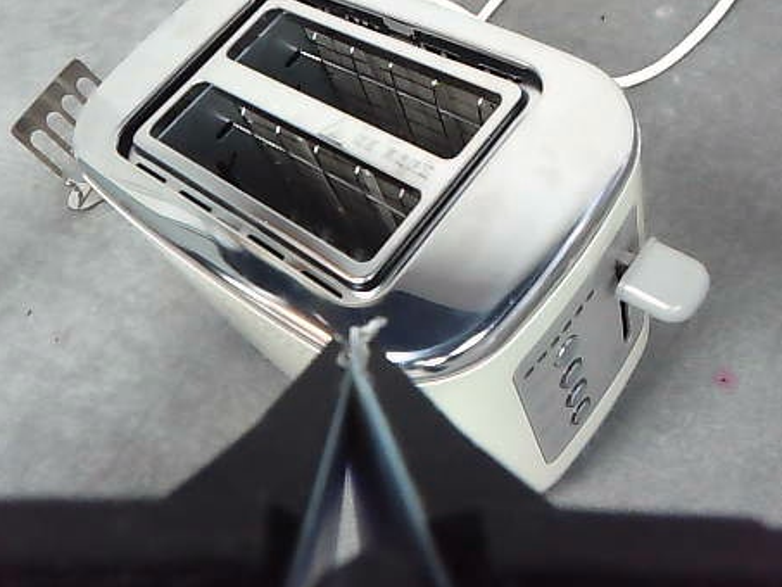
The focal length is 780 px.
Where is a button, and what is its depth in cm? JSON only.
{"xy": [662, 280], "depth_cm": 29.3}
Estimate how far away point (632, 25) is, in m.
0.551
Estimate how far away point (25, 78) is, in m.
0.740
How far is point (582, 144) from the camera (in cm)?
28.3
